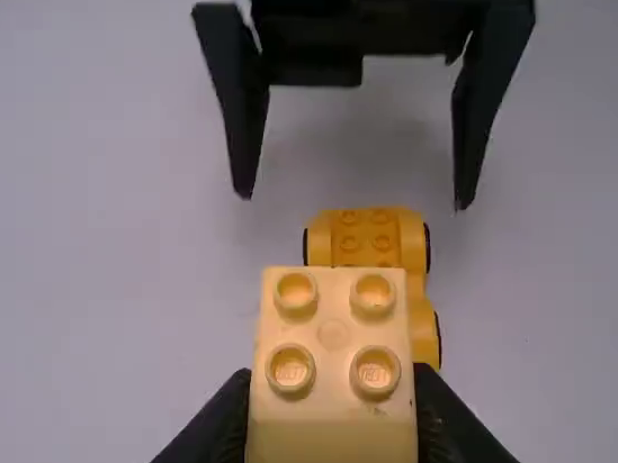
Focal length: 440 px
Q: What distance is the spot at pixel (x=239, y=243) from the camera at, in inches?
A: 9.9 in.
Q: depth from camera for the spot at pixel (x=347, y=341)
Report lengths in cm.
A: 9.0 cm.
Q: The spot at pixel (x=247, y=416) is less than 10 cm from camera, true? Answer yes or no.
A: Yes.
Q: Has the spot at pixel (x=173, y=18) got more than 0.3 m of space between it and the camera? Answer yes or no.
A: Yes.
